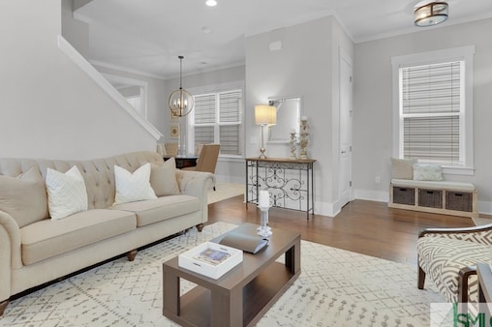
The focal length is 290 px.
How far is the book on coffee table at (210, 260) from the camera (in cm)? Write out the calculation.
Edge pixels: (182, 253), (234, 267)
Physical span ≈ 31.6 cm
Apparent span = √((234 − 182)² + (267 − 253)²) = 54 px
Distance = focal length × physical span / apparent span = 290 × 31.6 / 54 = 169.7 cm
